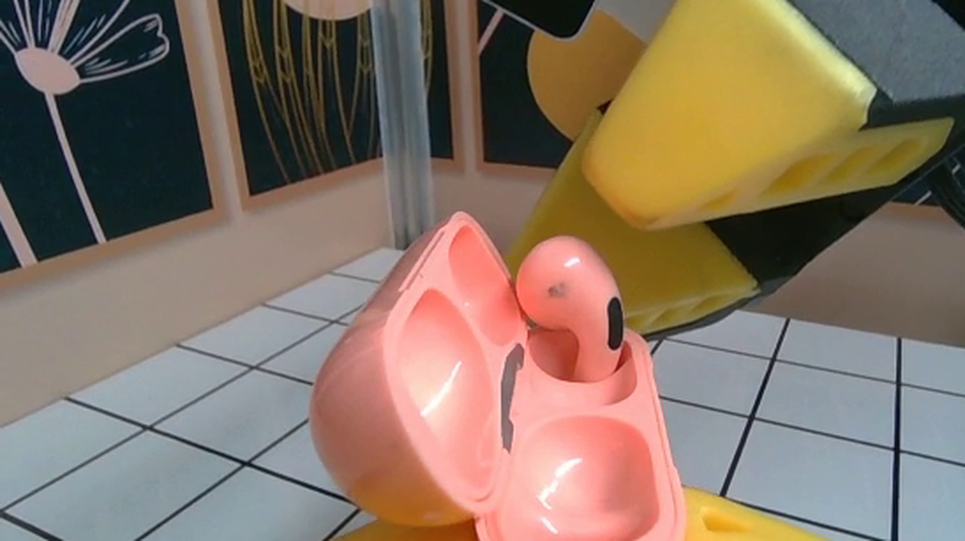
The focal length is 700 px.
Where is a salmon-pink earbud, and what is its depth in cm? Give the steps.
Position in the image: (574, 309)
Opposite edges: (534, 247), (618, 360)
Size in the image = √((618 - 534)² + (360 - 247)²) = 141 px
True size ≈ 2.1 cm
Depth = focal length × true size / size in the image = 700 × 2.1 / 141 = 10.4 cm
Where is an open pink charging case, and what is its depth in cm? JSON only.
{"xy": [565, 499], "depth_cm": 7.7}
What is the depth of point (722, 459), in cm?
47.6
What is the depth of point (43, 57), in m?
0.502
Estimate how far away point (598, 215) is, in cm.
15.1
